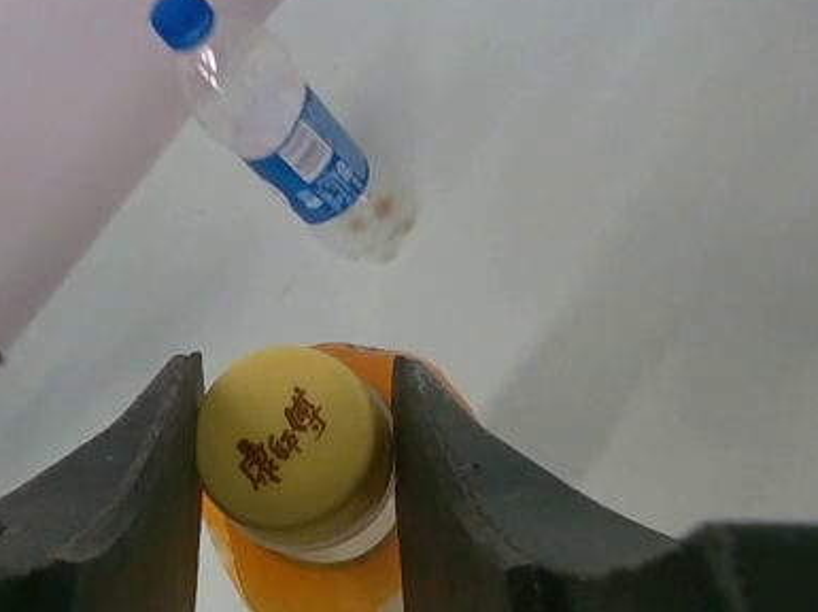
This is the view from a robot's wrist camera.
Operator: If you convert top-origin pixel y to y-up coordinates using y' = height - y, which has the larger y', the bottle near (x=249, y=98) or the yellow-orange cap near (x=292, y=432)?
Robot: the bottle
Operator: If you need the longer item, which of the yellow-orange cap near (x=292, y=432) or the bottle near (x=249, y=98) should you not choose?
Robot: the yellow-orange cap
